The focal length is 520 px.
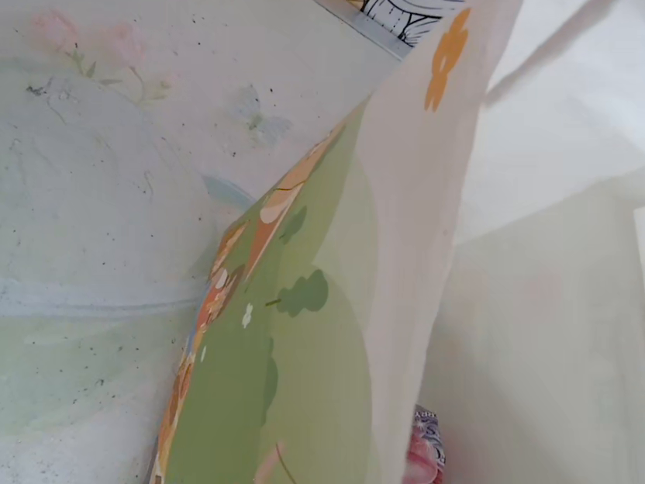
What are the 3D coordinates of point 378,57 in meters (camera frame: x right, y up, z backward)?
(0.053, 0.154, -0.465)

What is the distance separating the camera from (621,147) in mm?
189

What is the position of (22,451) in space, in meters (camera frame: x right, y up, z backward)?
(-0.143, -0.096, -0.277)

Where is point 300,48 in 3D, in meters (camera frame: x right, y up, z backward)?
(-0.014, 0.145, -0.428)

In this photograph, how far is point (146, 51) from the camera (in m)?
0.369

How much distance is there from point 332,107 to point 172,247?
6.67 inches

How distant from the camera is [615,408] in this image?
186 millimetres

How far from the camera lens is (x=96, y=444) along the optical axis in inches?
11.43

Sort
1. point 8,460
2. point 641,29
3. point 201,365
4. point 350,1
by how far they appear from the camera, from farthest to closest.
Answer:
1. point 350,1
2. point 8,460
3. point 201,365
4. point 641,29

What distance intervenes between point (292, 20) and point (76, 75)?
170 mm

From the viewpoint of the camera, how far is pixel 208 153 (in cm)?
36.6

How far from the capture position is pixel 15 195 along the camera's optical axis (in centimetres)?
30.9

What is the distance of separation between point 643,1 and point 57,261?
11.74 inches

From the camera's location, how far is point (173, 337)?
322 mm

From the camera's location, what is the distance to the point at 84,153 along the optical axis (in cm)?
33.2

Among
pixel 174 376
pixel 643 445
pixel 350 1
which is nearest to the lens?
pixel 643 445

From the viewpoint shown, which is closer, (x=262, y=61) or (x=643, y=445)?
(x=643, y=445)

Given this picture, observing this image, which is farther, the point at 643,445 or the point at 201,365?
the point at 201,365

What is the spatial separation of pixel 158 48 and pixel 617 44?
301 mm

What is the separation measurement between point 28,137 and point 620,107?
306mm

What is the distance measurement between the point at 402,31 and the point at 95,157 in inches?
12.06

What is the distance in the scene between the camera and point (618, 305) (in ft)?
0.632
